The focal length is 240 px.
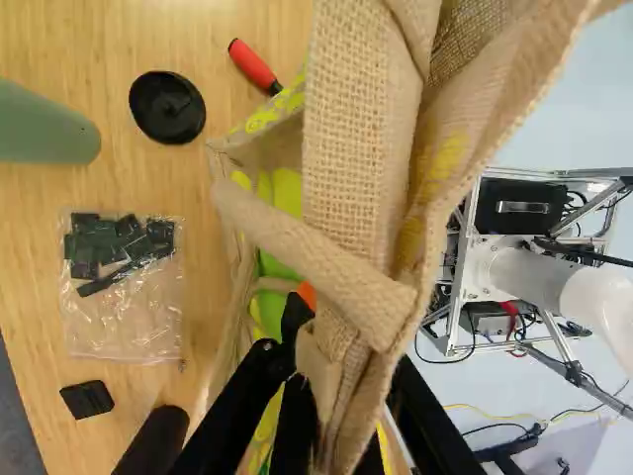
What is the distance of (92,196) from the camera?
0.32 m

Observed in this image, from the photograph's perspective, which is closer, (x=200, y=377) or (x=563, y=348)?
(x=200, y=377)

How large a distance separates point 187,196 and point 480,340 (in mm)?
929

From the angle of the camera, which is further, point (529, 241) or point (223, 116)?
point (529, 241)

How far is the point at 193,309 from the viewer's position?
376mm

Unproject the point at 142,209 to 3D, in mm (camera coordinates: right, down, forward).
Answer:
(-260, -53, 335)

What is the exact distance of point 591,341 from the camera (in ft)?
5.02

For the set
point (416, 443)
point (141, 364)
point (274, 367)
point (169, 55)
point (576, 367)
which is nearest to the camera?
point (416, 443)

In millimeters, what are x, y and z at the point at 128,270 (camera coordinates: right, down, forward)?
(-290, 36, 345)

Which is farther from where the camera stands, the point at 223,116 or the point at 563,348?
the point at 563,348

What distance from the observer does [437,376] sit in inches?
55.14

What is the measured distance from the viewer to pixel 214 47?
309 millimetres

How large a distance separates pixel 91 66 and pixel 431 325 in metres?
0.94

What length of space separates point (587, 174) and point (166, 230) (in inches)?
39.64

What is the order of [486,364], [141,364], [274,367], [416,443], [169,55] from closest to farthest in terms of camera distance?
[416,443], [274,367], [169,55], [141,364], [486,364]

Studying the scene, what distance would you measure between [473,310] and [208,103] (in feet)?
2.92

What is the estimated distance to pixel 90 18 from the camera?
27.8 centimetres

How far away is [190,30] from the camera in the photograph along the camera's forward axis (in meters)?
0.30

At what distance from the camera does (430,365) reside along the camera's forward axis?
4.507 feet

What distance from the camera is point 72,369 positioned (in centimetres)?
35.9

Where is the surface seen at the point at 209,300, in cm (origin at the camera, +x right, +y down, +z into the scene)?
(-18.6, 8.6, 37.8)

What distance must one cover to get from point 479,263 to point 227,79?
0.68 meters

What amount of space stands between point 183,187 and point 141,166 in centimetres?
5.8
